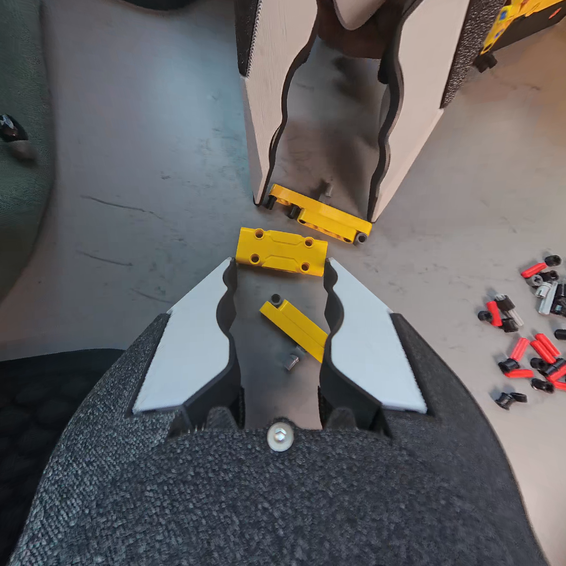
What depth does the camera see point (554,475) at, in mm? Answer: 147 mm
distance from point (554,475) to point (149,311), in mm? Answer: 273 mm
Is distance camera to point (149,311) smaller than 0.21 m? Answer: yes
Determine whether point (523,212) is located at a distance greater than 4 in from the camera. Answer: yes
